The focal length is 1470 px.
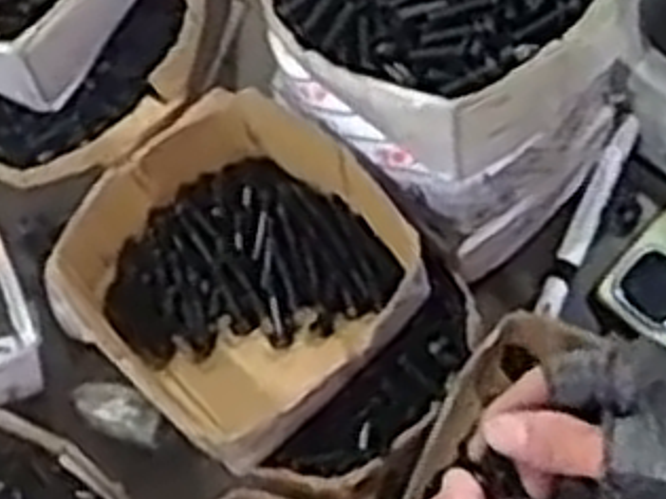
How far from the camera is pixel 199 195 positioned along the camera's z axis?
0.790 meters

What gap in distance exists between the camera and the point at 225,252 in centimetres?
77.9

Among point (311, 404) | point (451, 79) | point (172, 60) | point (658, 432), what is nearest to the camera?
point (658, 432)

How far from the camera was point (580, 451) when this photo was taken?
595mm

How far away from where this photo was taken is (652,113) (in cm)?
86.6

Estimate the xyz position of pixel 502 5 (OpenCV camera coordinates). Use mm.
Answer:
(75, -109, 650)

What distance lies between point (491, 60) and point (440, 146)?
0.052 meters

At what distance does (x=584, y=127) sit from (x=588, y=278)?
106mm

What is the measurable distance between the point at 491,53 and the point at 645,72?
229mm

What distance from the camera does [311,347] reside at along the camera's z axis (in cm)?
76.9

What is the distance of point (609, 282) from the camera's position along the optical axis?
856 millimetres

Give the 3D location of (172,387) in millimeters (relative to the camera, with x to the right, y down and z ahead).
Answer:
(-83, 72, 774)

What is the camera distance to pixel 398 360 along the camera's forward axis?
0.790 metres

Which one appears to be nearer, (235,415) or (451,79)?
(451,79)

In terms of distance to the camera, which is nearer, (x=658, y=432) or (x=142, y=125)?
(x=658, y=432)

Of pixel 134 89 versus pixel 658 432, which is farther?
pixel 134 89

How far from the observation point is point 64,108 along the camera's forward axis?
2.804ft

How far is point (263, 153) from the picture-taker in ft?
2.596

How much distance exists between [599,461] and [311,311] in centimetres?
22.3

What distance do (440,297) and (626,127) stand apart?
0.577 ft

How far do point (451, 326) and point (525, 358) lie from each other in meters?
0.085

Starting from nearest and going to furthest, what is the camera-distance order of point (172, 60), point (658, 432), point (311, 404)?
point (658, 432)
point (311, 404)
point (172, 60)

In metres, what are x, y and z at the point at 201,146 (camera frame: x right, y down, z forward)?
(-0.070, -0.055, 0.786)
